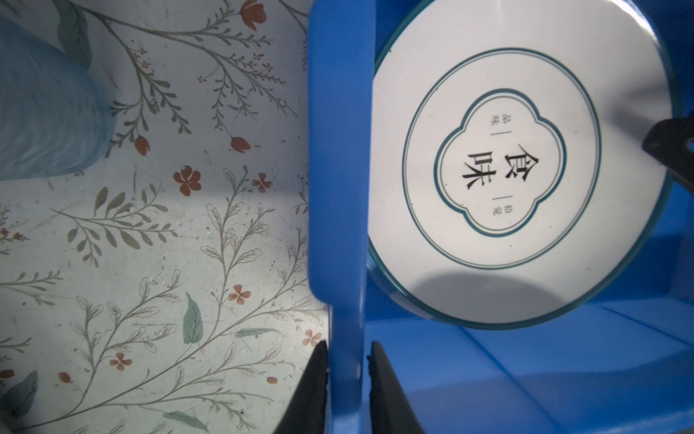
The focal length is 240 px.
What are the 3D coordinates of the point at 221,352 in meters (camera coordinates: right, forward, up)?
(-0.092, 0.177, -0.092)

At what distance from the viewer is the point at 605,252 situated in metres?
0.16

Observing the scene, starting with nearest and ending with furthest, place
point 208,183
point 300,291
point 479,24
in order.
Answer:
point 479,24, point 208,183, point 300,291

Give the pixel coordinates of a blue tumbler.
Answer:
(45, 112)

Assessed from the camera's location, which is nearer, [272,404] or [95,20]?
[95,20]

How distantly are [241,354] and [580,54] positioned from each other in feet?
0.94

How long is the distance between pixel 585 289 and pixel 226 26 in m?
0.28

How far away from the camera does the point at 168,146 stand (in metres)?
0.15

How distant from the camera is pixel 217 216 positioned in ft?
0.54

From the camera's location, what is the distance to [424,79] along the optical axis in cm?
14.0

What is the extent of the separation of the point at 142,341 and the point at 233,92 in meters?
0.17

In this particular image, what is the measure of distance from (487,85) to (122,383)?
0.30 metres

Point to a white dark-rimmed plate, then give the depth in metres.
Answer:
(507, 169), 0.162 metres

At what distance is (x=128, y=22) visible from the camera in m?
0.14

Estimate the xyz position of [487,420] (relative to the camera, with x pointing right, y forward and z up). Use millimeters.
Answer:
(67, 116, -90)

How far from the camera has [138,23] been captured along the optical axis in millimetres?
141

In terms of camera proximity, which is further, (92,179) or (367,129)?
(92,179)

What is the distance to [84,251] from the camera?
15.3 cm

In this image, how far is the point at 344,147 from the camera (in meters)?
0.08
